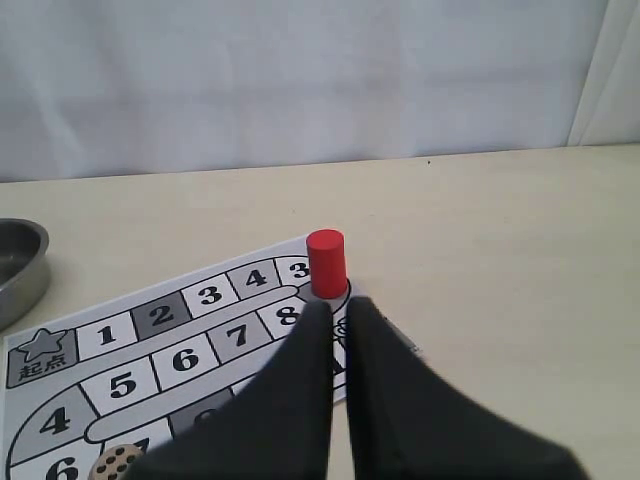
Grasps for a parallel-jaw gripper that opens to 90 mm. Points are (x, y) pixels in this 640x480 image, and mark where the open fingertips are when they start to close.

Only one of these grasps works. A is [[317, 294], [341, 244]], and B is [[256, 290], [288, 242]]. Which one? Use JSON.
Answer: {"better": "A", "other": "misses"}

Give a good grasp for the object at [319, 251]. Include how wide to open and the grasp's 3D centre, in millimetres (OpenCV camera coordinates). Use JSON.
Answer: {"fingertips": [[297, 269], [356, 265]], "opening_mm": 54, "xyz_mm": [7, 43, 447]}

